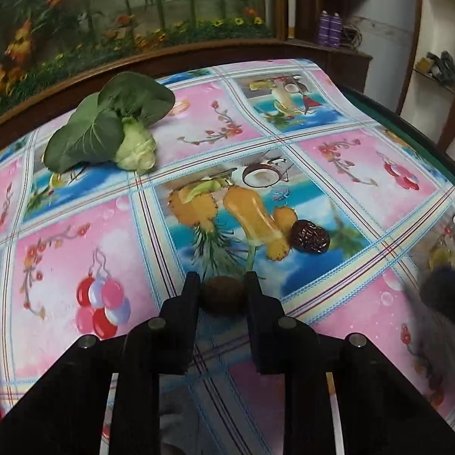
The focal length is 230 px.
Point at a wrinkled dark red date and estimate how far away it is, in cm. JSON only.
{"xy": [309, 237], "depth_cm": 13.7}
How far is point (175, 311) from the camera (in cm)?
8.7
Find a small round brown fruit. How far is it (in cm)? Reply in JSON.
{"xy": [223, 294], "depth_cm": 10.6}
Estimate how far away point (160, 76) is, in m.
0.83
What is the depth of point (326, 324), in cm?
10.4
